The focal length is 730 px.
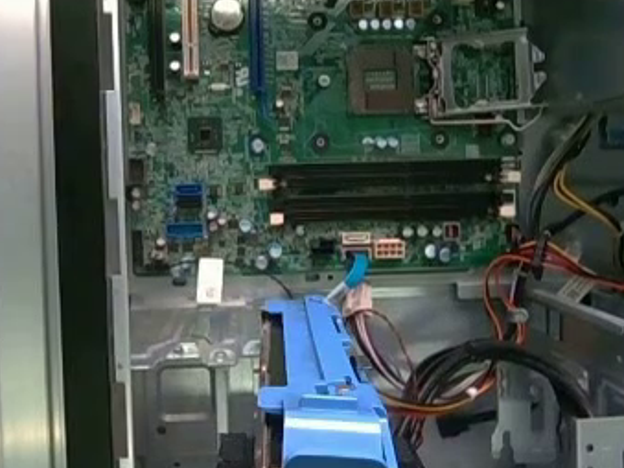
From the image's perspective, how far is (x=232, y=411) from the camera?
0.462 meters

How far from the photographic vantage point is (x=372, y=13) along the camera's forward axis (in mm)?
447

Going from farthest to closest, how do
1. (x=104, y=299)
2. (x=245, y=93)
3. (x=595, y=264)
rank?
(x=595, y=264) → (x=245, y=93) → (x=104, y=299)

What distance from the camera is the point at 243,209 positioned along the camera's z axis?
448 mm

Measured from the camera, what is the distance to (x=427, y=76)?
0.453 m

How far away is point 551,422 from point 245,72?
27.3 cm

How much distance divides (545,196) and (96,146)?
0.299 metres

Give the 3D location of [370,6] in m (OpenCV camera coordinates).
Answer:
(0.036, -0.141, 0.446)

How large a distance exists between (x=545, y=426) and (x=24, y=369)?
1.053 ft

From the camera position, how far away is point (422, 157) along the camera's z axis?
457 millimetres

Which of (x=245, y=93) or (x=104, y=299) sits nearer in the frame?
(x=104, y=299)

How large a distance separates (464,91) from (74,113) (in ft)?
0.843

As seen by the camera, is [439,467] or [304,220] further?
[439,467]

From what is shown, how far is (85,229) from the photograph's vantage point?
0.291 meters

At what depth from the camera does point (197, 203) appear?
438 millimetres

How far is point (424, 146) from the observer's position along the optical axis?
1.500 ft

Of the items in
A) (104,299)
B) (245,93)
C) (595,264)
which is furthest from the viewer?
(595,264)

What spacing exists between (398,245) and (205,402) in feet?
0.521

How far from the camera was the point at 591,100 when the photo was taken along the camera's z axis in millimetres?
382

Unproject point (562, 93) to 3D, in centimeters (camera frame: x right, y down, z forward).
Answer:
(14.1, -8.0, 41.5)

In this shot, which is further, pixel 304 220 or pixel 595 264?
pixel 595 264

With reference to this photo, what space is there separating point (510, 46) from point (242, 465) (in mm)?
380

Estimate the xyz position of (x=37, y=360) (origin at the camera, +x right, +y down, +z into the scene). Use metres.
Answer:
(-0.176, 0.081, 0.463)
